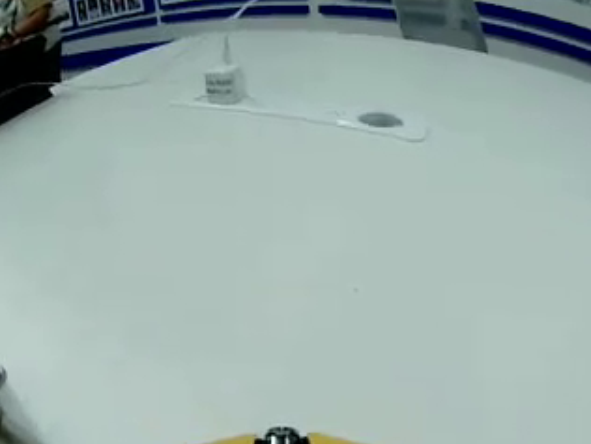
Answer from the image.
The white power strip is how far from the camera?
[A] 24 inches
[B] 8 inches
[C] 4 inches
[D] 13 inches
D
